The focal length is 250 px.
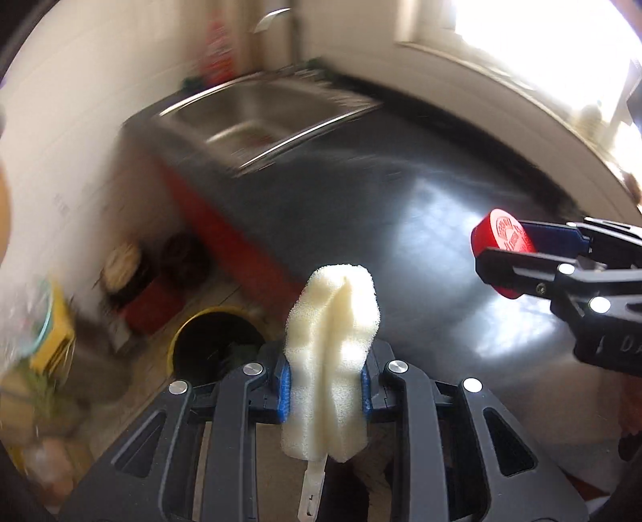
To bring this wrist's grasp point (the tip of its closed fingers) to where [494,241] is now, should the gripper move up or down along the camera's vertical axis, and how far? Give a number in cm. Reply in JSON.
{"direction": "up", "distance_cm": 4.5}

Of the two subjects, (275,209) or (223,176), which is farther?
(223,176)

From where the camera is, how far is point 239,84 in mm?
605

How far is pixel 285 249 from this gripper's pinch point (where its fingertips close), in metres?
0.153

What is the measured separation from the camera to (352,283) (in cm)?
9.8

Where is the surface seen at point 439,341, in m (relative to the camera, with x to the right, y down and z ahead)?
(0.116, 0.080, 0.216)

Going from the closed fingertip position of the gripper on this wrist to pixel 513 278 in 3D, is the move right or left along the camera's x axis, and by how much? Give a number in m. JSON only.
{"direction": "right", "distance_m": 0.087}

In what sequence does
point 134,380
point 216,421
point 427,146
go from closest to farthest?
1. point 216,421
2. point 427,146
3. point 134,380

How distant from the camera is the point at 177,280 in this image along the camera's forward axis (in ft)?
3.207

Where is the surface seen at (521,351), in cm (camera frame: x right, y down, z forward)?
(23.3, 10.6, 20.3)

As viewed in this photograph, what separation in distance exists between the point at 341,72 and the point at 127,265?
100.0 cm

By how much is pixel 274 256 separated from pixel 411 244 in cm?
15.7

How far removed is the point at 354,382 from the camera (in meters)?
0.080

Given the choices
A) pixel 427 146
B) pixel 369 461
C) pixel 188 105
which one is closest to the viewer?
pixel 427 146

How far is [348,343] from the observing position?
86 millimetres

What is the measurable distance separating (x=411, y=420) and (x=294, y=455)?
5.0 centimetres

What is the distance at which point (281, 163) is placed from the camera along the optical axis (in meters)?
0.353

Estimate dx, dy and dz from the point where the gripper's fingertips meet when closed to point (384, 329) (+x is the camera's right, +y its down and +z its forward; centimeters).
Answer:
(5.9, 3.0, 9.3)

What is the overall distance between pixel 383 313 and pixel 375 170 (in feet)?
0.726

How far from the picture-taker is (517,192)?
13.93 inches

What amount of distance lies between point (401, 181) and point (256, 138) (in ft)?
1.774

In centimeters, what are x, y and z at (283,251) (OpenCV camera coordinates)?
(-4.2, -1.0, 26.8)

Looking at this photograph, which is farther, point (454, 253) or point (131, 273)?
point (131, 273)

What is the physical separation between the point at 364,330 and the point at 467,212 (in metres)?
0.314

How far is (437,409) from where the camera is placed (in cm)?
6.3

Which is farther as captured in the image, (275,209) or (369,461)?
(369,461)

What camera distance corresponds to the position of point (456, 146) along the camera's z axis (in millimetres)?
417
